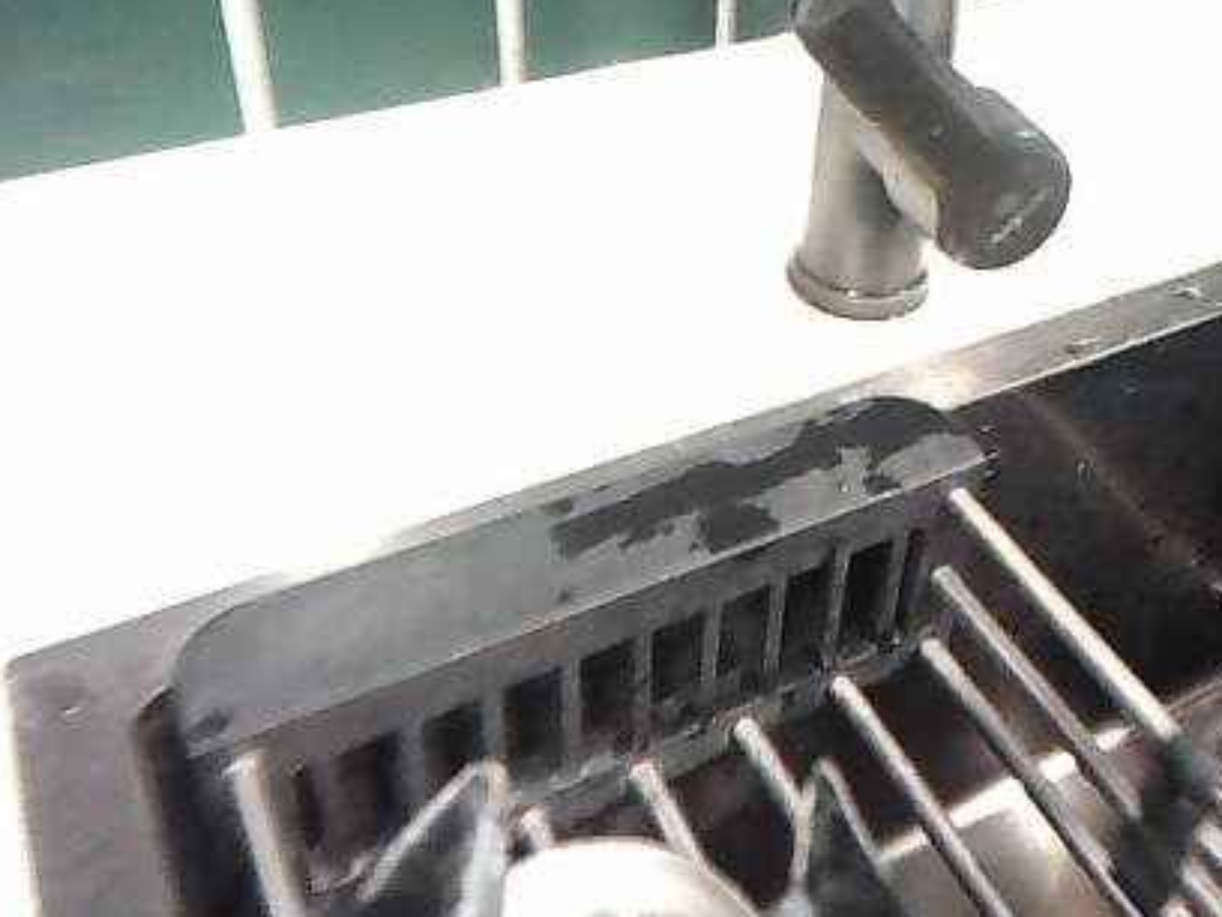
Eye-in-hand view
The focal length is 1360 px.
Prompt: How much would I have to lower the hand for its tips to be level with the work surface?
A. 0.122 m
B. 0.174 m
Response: B

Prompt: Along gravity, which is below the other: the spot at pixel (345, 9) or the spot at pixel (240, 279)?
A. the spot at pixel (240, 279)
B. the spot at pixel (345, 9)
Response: A

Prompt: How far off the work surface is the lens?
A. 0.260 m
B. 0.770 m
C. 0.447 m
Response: A

